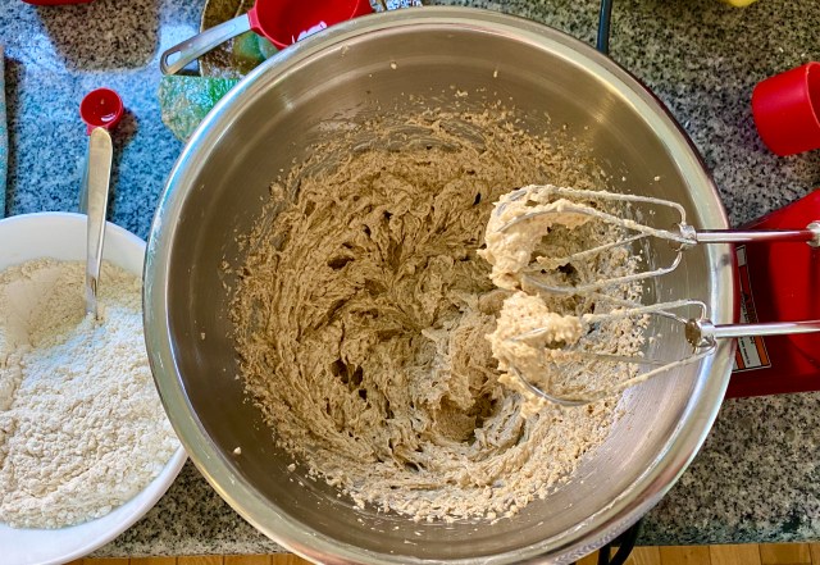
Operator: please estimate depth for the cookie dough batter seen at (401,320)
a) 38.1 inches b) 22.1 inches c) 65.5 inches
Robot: b
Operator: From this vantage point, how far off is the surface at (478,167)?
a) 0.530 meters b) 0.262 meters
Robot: a
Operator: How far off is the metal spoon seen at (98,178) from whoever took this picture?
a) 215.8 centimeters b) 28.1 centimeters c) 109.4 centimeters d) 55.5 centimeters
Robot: d
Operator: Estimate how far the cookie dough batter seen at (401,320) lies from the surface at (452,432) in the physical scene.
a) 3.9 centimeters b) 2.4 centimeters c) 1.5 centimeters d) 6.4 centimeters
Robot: d
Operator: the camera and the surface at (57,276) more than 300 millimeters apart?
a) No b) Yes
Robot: b
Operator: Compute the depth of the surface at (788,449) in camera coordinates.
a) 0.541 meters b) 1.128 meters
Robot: a
